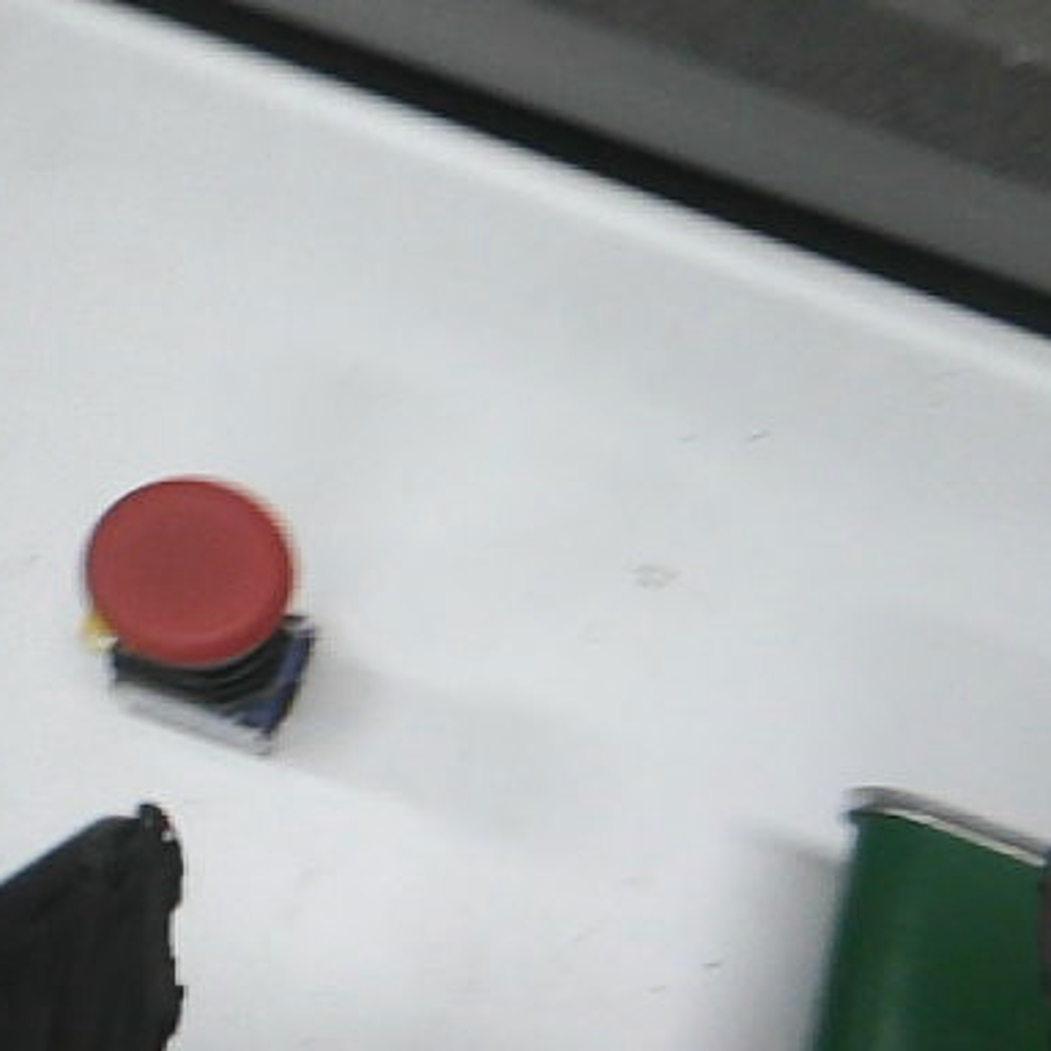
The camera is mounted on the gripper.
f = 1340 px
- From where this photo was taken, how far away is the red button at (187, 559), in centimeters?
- 25.2 centimeters
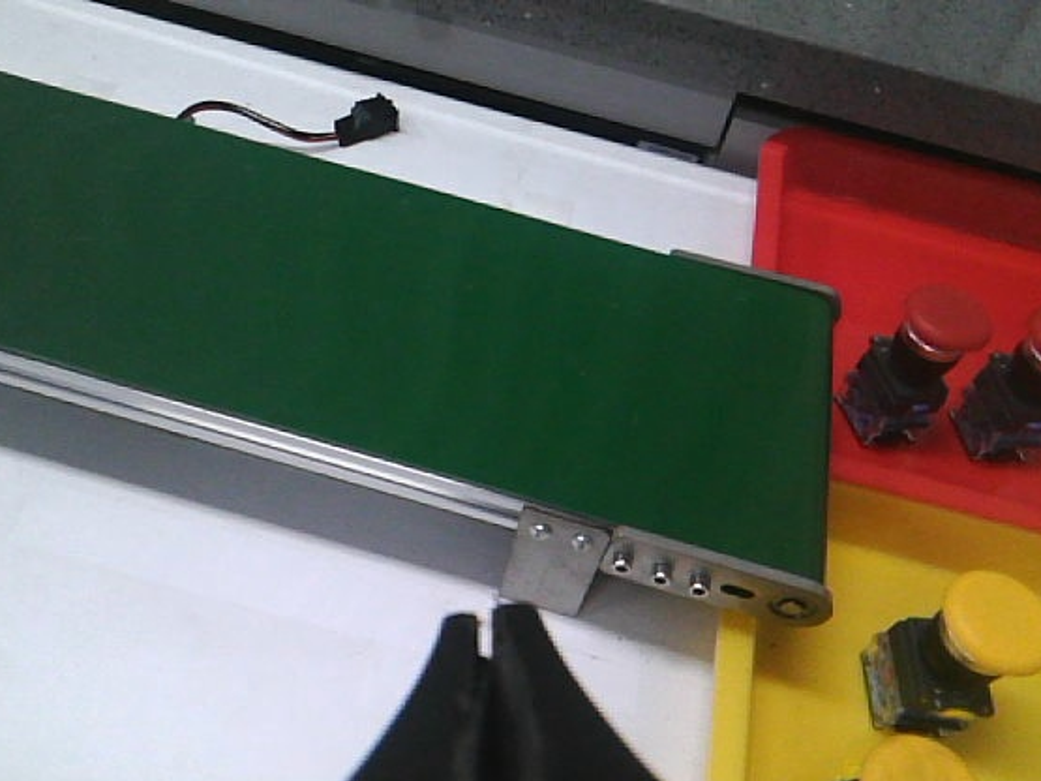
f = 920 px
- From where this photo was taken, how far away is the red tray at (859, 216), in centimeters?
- 55.1 centimeters
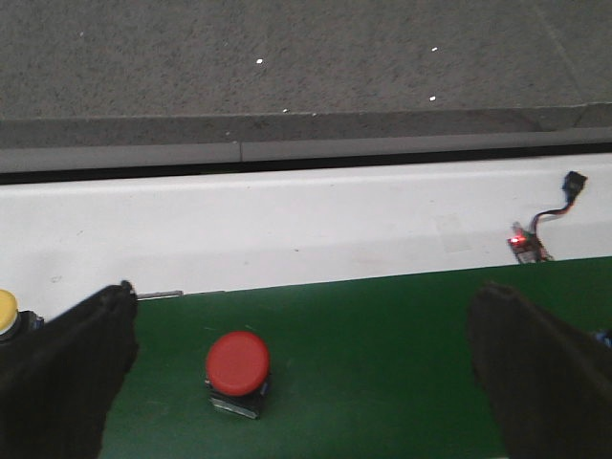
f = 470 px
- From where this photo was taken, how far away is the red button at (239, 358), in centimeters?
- 29.8 centimeters
